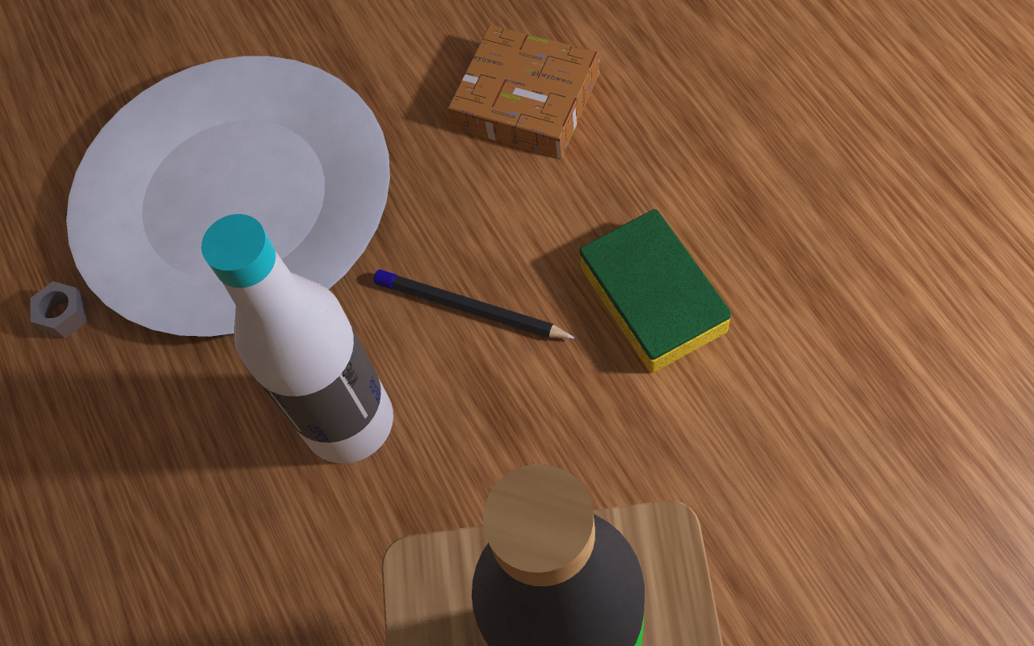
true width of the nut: 1.4in
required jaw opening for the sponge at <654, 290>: 2.5in
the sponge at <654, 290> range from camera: 27.8in
